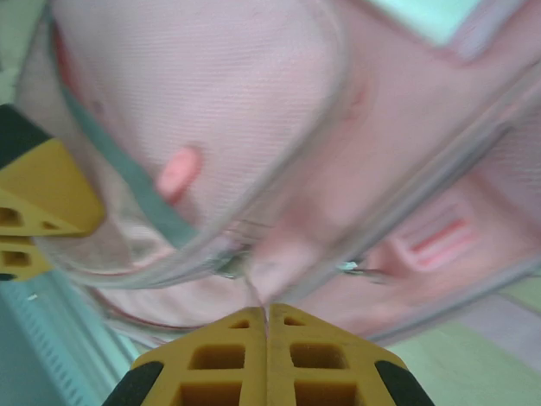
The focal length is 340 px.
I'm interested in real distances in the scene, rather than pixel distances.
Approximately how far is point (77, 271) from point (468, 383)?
0.693 feet

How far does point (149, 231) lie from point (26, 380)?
1.358ft

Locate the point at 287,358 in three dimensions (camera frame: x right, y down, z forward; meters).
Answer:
(0.003, 0.030, 0.065)

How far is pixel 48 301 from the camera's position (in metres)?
0.38

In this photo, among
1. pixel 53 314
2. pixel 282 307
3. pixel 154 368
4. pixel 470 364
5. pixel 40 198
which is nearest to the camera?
pixel 154 368

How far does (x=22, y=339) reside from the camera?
41.0 centimetres

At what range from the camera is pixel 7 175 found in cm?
11.8

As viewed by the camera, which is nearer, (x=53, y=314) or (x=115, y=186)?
(x=115, y=186)

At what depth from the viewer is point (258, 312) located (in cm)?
8.6

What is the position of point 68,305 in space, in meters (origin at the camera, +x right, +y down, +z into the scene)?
(-0.217, 0.110, 0.362)

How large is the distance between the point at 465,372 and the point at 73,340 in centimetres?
36.6

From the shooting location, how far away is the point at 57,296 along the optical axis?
372mm

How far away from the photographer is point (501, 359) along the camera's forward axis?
185mm

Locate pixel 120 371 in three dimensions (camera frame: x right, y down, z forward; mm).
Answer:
(-144, 163, 325)

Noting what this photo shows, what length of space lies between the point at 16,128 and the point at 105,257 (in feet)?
0.21

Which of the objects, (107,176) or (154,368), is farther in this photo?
(107,176)

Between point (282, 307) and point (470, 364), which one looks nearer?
point (282, 307)

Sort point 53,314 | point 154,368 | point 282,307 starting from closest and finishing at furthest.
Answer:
point 154,368, point 282,307, point 53,314

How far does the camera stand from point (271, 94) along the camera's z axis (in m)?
0.14

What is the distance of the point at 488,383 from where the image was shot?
18.8 centimetres

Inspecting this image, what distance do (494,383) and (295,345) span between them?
0.585ft

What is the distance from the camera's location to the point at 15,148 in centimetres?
12.6
